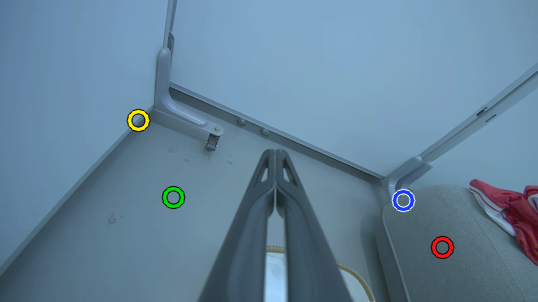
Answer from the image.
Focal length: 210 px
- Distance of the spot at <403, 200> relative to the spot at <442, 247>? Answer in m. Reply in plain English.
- In the real scene, the spot at <442, 247> and the spot at <403, 200> are separated by 0.17 m, point to point.
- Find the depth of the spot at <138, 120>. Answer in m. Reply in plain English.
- In this image, the depth of the spot at <138, 120> is roughly 0.52 m.
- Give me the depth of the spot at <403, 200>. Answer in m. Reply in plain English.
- In this image, the depth of the spot at <403, 200> is roughly 0.61 m.
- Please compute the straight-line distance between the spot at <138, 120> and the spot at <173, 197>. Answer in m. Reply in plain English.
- The straight-line distance between the spot at <138, 120> and the spot at <173, 197> is 0.22 m.
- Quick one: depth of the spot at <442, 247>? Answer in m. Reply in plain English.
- The estimated depth of the spot at <442, 247> from the camera is 0.45 m.
